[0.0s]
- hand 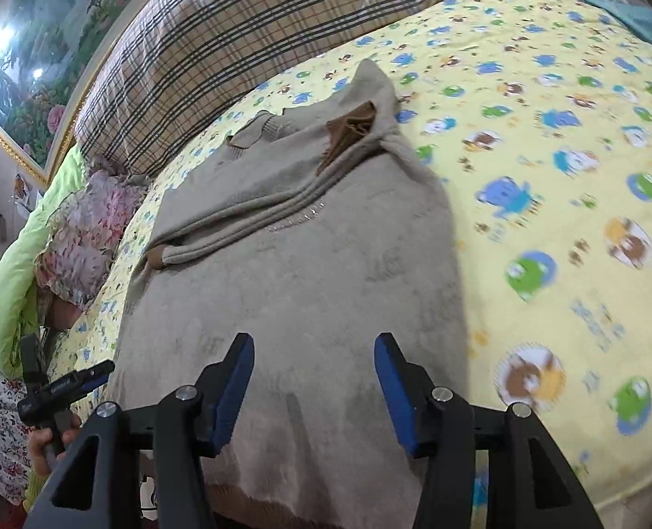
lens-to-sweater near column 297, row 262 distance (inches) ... 9.5
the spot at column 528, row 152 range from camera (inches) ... 6.0
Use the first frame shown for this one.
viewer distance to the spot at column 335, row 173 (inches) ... 10.5
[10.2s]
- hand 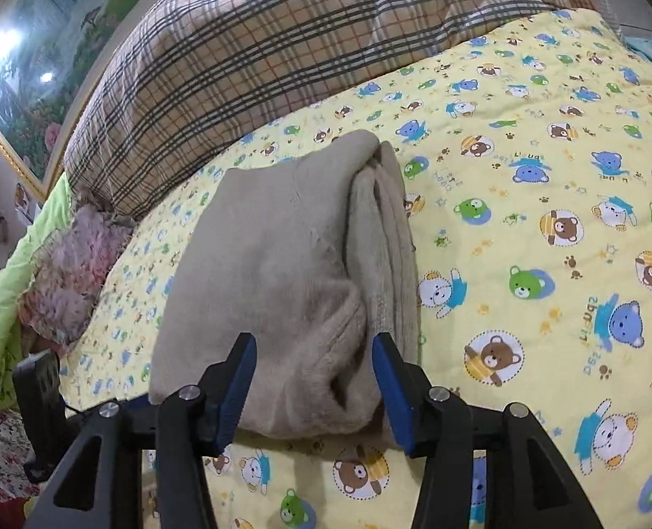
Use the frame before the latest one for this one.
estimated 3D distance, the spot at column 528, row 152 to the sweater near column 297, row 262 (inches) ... 8.1
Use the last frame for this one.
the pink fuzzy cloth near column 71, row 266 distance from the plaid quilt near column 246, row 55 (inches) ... 27.1
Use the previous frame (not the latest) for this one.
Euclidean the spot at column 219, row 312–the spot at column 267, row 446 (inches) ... 5.6
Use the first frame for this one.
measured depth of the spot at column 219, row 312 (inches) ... 10.1
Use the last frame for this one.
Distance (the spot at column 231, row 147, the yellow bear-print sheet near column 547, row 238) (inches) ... 20.3
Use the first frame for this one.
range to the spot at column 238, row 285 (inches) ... 10.5
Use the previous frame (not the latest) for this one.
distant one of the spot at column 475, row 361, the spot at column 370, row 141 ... spot at column 370, row 141
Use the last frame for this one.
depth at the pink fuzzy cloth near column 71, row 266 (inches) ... 21.4
